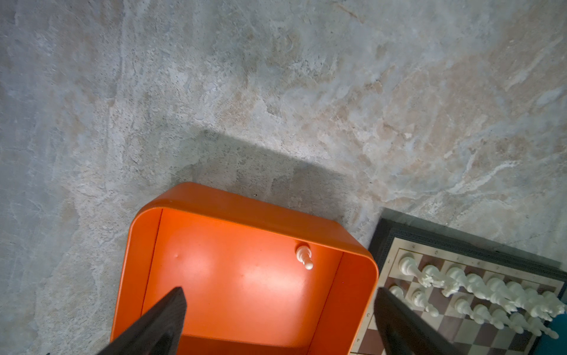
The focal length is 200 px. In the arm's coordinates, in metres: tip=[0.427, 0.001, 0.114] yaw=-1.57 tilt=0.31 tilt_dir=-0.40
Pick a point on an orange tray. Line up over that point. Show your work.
Orange tray: pixel (213, 242)
Going straight down, the gripper lands at: (264, 217)
Error right in the image ≈ -0.048 m
Error up in the image ≈ -0.020 m
Image right, in the arm's axes = (cos(yaw), sin(yaw)) = (cos(-1.57), sin(-1.57)) = (0.001, -1.000)
Image up, in the arm's axes = (-sin(yaw), cos(yaw)) = (1.000, 0.001)
Move = error right × image right + error up × image up = -0.048 × (0.001, -1.000) + (-0.020) × (1.000, 0.001) = (-0.020, 0.048) m
New position = tip + move = (0.427, 0.001) + (-0.020, 0.048) = (0.407, 0.049) m
Length of the move = √((-0.020)² + 0.048²) = 0.052 m
Lined up to begin with (within 0.02 m)? 0.052 ≥ 0.02, so no
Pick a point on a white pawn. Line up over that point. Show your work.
White pawn: pixel (408, 265)
Going straight down, the gripper lands at: (264, 217)
Error right in the image ≈ 0.146 m
Error up in the image ≈ -0.048 m
Image right, in the arm's axes = (cos(yaw), sin(yaw)) = (cos(-1.57), sin(-1.57)) = (0.001, -1.000)
Image up, in the arm's axes = (-sin(yaw), cos(yaw)) = (1.000, 0.001)
Move = error right × image right + error up × image up = 0.146 × (0.001, -1.000) + (-0.048) × (1.000, 0.001) = (-0.048, -0.146) m
New position = tip + move = (0.427, 0.001) + (-0.048, -0.146) = (0.379, -0.145) m
Length of the move = √((-0.048)² + (-0.146)²) = 0.154 m
Lined up to begin with (within 0.02 m)? 0.154 ≥ 0.02, so no
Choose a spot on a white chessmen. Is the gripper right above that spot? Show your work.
White chessmen: pixel (499, 314)
Going straight down, the gripper lands at: (264, 217)
Error right in the image ≈ 0.287 m
Error up in the image ≈ -0.126 m
Image right, in the arm's axes = (cos(yaw), sin(yaw)) = (cos(-1.57), sin(-1.57)) = (0.001, -1.000)
Image up, in the arm's axes = (-sin(yaw), cos(yaw)) = (1.000, 0.001)
Move = error right × image right + error up × image up = 0.287 × (0.001, -1.000) + (-0.126) × (1.000, 0.001) = (-0.126, -0.287) m
New position = tip + move = (0.427, 0.001) + (-0.126, -0.287) = (0.301, -0.286) m
Length of the move = √((-0.126)² + (-0.287)²) = 0.313 m
Lined up (within 0.02 m)? 0.313 ≥ 0.02, so no
